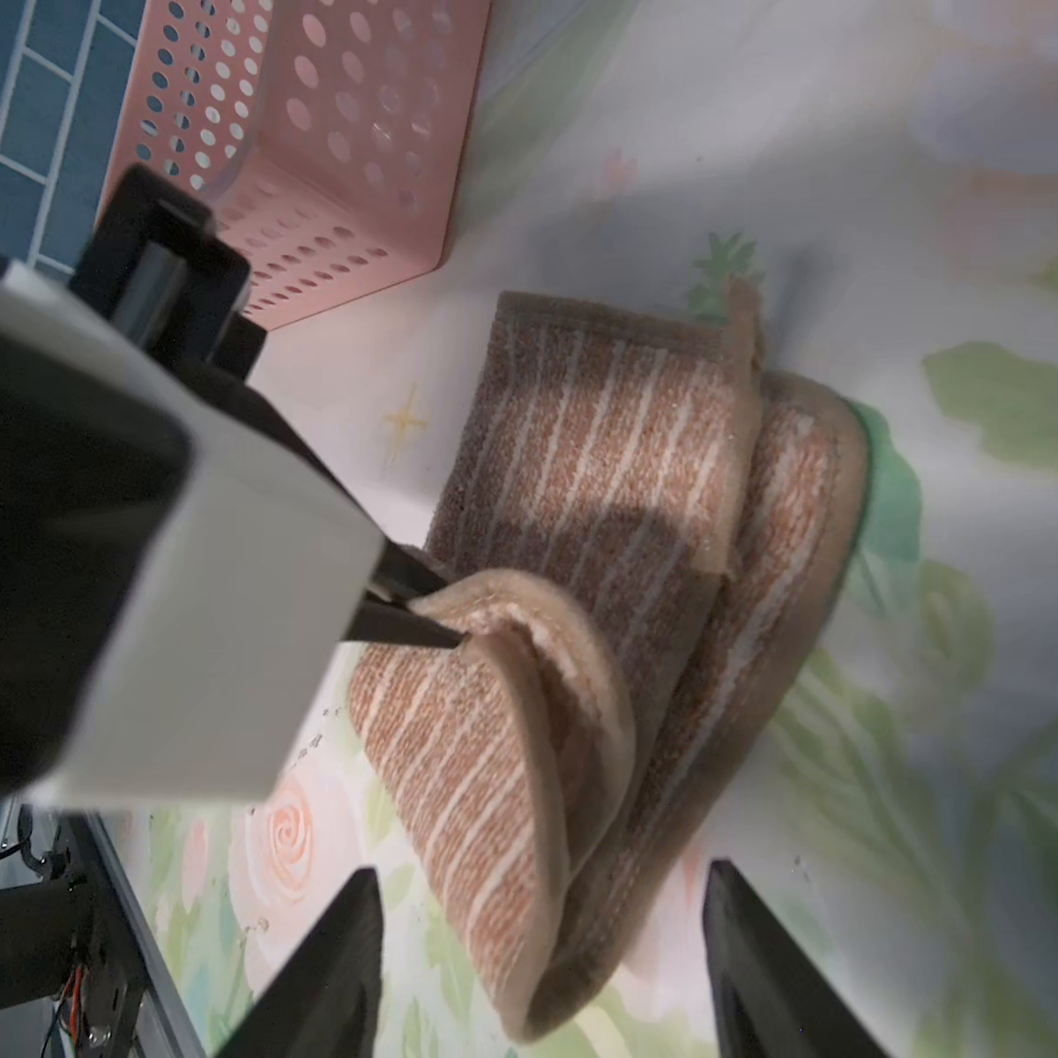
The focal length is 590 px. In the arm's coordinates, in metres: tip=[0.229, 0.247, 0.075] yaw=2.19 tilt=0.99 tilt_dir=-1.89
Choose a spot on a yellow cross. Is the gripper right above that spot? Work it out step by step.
Yellow cross: pixel (404, 420)
Going straight down, the gripper lands at: (703, 832)
Gap right in the image ≈ -0.122 m
Gap up in the image ≈ 0.137 m
Image right, in the arm's axes = (cos(yaw), sin(yaw)) = (cos(2.19), sin(2.19)) = (-0.580, 0.814)
Image up, in the arm's axes = (-sin(yaw), cos(yaw)) = (-0.814, -0.580)
Move = gap right · image right + gap up · image up = -0.122 · (-0.580, 0.814) + 0.137 · (-0.814, -0.580) = (-0.041, -0.179) m
Target = tip + move = (0.229, 0.247) + (-0.041, -0.179) = (0.188, 0.068) m
Length of the move = √((-0.041)² + (-0.179)²) = 0.184 m
Lined up (within 0.02 m)? 0.184 ≥ 0.02, so no
